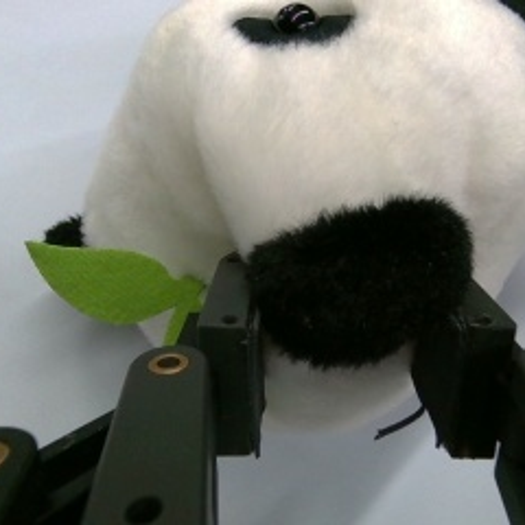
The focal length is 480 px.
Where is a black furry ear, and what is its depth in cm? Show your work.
Pixel: (359, 278)
Endpoints: (343, 210), (391, 354)
Apparent span = sqrt((391 - 343)^2 + (354 - 210)^2) = 152 px
True span ≈ 2.8 cm
Depth = focal length * true span / apparent span = 480 * 2.8 / 152 = 8.8 cm
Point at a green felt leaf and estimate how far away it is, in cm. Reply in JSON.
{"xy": [114, 283], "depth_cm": 12.3}
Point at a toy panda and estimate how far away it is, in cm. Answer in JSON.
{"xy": [355, 138], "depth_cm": 9.4}
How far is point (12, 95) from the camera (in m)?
0.221
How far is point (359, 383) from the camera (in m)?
0.094
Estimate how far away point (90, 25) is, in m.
0.274
